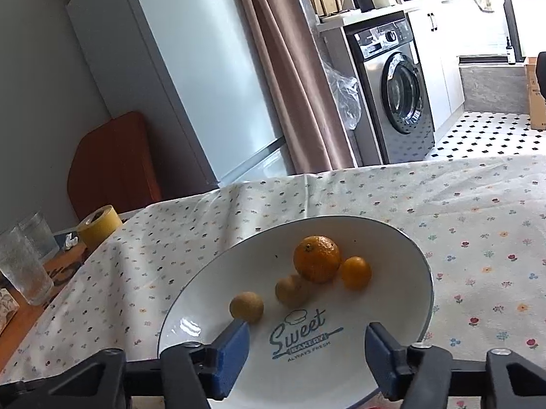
Prompt: Edge to edge, how wide is the small orange at column 318, row 256? Report lengths in mm.
Response: about 38 mm

Prompt: Measure how far the yellow tape roll at column 101, row 223 and the small orange at column 318, row 256 are from each other. Report lengths in mm.
Response: about 433 mm

Prompt: the small orange at column 318, row 256 vs the yellow tape roll, which is further away
Response: the yellow tape roll

